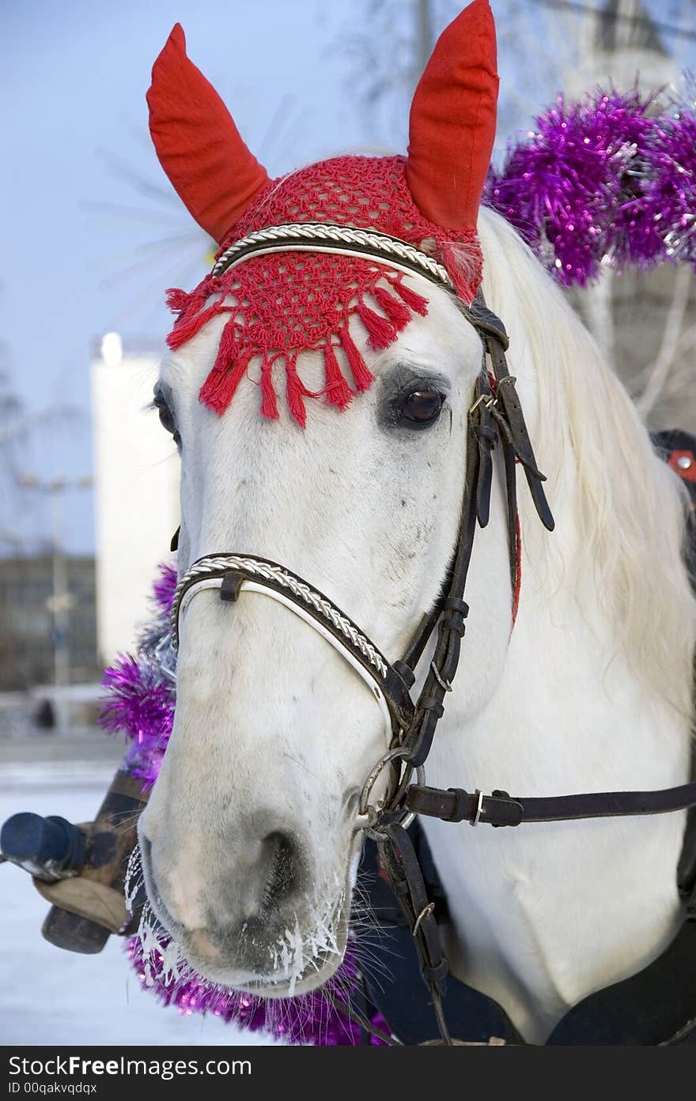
Prompt: Can you tell how far the metal ring seen at (375,776) is from the camera?
Response: 1.21m

Prompt: How far back from the lens is the red tassel seen at (225,372)?
Response: 1.23m

Prompt: Which is closest to the camera between the red ear cover seen at (201,142) and the spot at (265,723)?
Response: the spot at (265,723)

